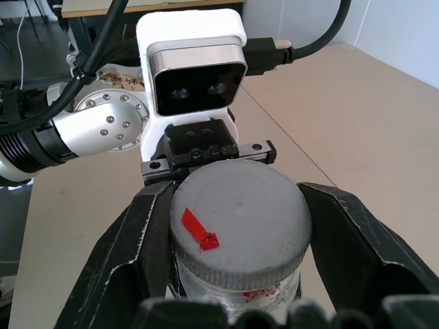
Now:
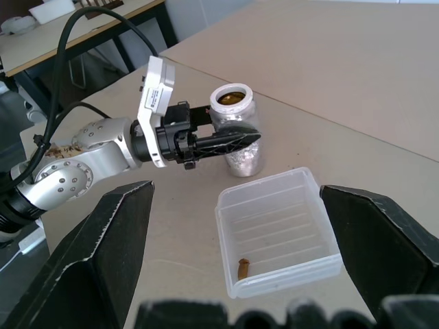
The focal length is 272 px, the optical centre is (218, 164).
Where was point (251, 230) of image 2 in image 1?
out of view
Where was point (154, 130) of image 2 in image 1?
moved
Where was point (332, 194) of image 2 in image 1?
on the gripper
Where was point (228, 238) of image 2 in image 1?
out of view
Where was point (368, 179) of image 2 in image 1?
out of view
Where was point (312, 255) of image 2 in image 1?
out of view
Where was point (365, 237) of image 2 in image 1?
on the gripper
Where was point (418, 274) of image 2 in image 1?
on the gripper
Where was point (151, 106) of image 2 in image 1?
moved
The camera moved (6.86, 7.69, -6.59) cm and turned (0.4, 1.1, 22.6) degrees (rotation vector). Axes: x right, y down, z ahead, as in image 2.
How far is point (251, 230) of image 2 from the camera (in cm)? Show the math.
In image 1: out of view, so can't triangulate
Estimated depth ≈ 29.2 cm
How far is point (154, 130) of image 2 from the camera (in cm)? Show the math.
In image 1: it moved, so can't triangulate
Estimated depth ≈ 27.1 cm
